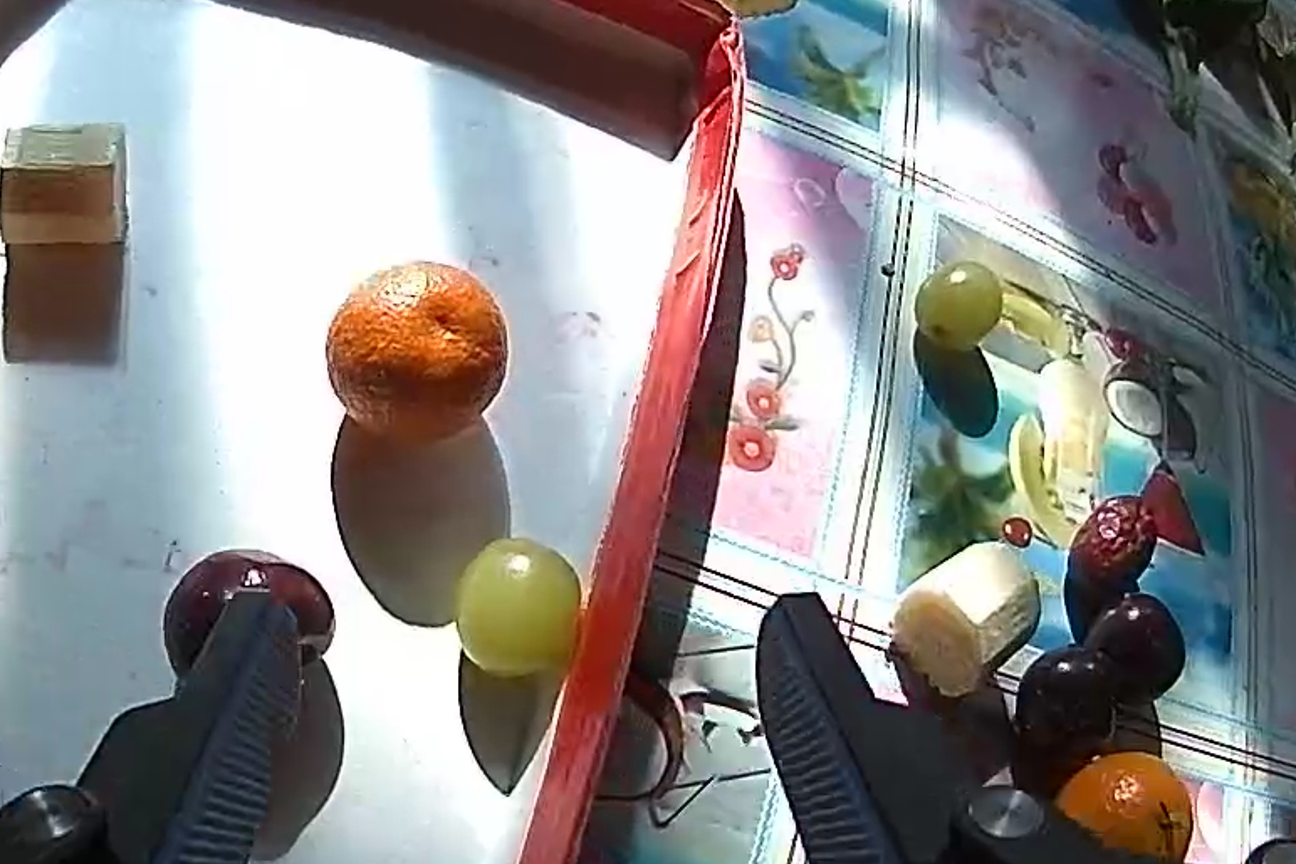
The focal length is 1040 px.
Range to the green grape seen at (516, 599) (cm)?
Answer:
Its depth is about 18.3 centimeters.
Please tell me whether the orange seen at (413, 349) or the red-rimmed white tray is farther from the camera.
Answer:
I'd go with the red-rimmed white tray.
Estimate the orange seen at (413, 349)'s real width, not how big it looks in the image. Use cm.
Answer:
About 3.4 centimeters.
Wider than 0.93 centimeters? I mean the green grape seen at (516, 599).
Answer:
Yes.
